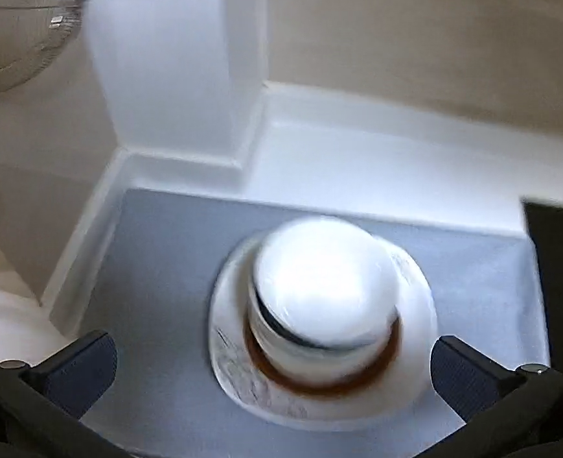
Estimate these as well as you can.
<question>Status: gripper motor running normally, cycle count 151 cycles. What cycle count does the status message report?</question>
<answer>151 cycles</answer>
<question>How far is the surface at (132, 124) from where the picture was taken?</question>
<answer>~52.9cm.</answer>
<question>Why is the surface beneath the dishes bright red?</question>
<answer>It isn't red; the surface beneath the dishes is grey.</answer>
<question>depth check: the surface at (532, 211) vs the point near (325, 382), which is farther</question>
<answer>The surface at (532, 211).</answer>
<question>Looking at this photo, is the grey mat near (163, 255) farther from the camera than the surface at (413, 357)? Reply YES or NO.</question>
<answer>YES.</answer>
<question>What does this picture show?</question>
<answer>A stack of pale dishes sits on a grey surface near a wall, with dark gripper fingers at the lower left and right.</answer>
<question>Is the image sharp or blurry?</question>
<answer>It is blurry, with soft edges across the scene.</answer>
